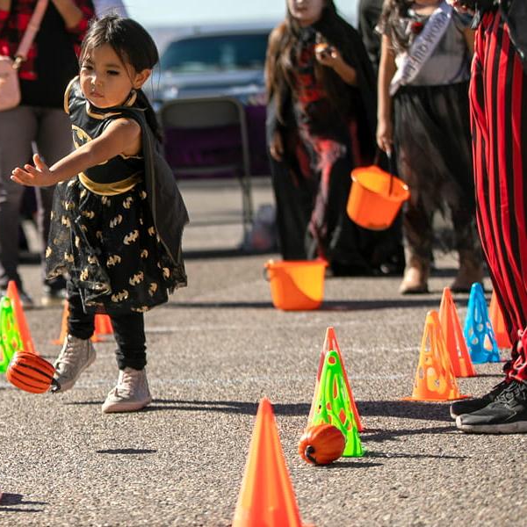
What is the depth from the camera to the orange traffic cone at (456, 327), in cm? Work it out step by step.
Edges: (444, 288), (471, 376)
Actual span across the view ≈ 37.5 cm
Span in pixels = √((471 - 444)² + (376 - 288)²) = 92 px
Focal length ≈ 2770 px
Depth = focal length × actual span / span in pixels = 2770 × 37.5 / 92 = 1129.1 cm
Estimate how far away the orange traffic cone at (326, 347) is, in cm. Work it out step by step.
Edges: (328, 326), (359, 431)
Actual span across the view ≈ 35.0 cm
Span in pixels = √((359 - 328)² + (431 - 326)²) = 109 px
Depth = focal length × actual span / span in pixels = 2770 × 35.0 / 109 = 889.4 cm
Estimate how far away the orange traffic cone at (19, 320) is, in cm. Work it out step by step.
Edges: (8, 281), (31, 352)
Actual span across the view ≈ 33.6 cm
Span in pixels = √((31 - 8)² + (352 - 281)²) = 75 px
Depth = focal length × actual span / span in pixels = 2770 × 33.6 / 75 = 1241.0 cm
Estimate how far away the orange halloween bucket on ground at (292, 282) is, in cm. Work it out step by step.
Edges: (266, 275), (325, 275)
Actual span across the view ≈ 32.9 cm
Span in pixels = 325 - 266 = 59 px
Depth = focal length × actual span / span in pixels = 2770 × 32.9 / 59 = 1544.6 cm
